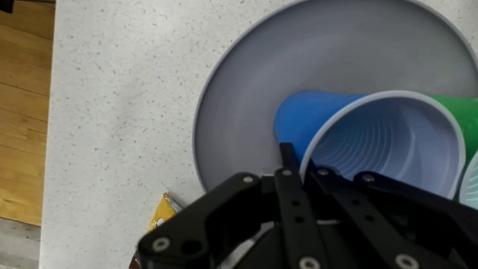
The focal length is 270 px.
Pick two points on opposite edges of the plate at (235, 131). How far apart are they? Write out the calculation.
Real size: about 21.9 cm
Edge pixels: (194, 119), (448, 26)
Apparent size = sqrt((448 - 194)^2 + (119 - 26)^2) = 270 px
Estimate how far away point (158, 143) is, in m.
0.27
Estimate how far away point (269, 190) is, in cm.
12.1
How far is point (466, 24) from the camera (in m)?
0.23
